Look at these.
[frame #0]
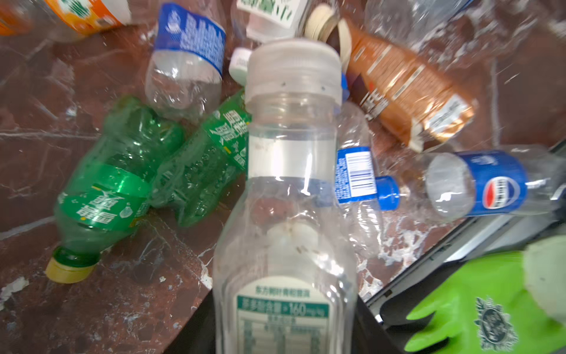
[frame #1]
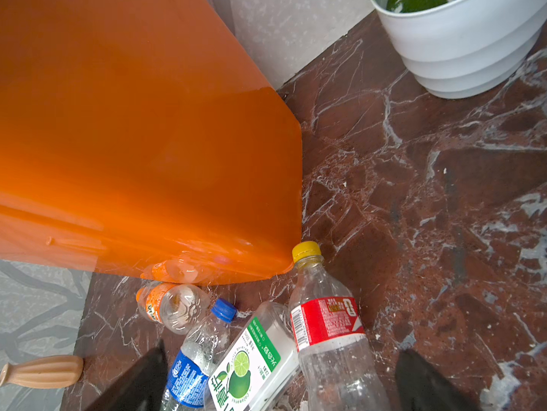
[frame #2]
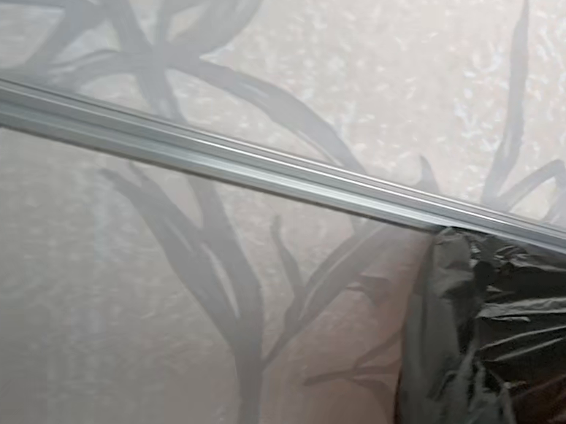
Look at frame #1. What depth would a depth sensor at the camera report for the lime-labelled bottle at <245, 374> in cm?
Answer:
Approximately 25.7 centimeters
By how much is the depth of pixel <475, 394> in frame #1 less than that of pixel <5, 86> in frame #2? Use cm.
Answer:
32.6 centimeters
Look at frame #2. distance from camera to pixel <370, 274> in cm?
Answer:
Approximately 55.3 centimeters
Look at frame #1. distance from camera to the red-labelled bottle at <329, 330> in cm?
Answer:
Approximately 20.3 centimeters
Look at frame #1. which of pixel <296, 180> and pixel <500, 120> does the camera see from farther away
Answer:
Pixel <296, 180>
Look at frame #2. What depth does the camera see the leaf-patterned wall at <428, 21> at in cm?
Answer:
Approximately 44.3 centimeters
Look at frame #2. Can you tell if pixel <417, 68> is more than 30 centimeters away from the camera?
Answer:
Yes
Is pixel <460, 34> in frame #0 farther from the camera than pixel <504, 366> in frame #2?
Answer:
No
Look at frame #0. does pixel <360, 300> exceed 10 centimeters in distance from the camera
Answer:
No
